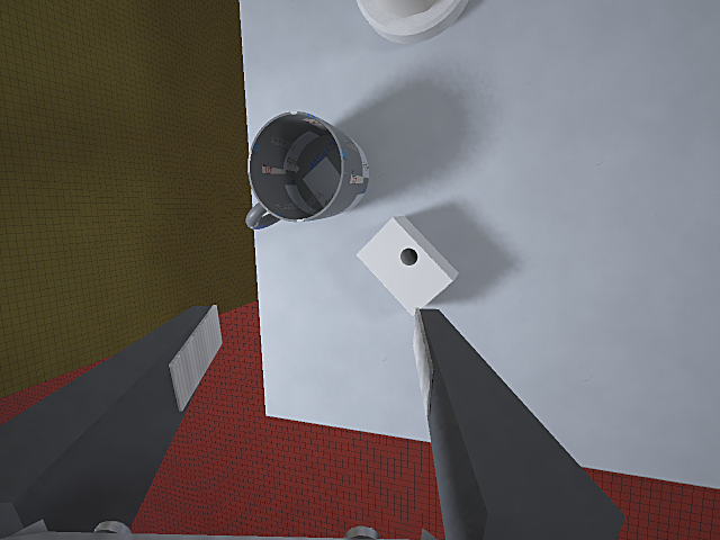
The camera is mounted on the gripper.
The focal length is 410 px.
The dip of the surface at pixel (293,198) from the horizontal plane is 85°.
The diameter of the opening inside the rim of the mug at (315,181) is 7.4 centimeters.
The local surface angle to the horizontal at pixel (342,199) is 88°.
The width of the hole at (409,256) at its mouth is 1.3 centimeters.
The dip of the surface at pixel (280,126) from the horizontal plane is 89°.
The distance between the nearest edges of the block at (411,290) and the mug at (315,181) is 3.3 centimeters.
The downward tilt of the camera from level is 69°.
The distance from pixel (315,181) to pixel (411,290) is 13.1 centimeters.
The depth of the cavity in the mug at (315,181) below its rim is 6.5 centimeters.
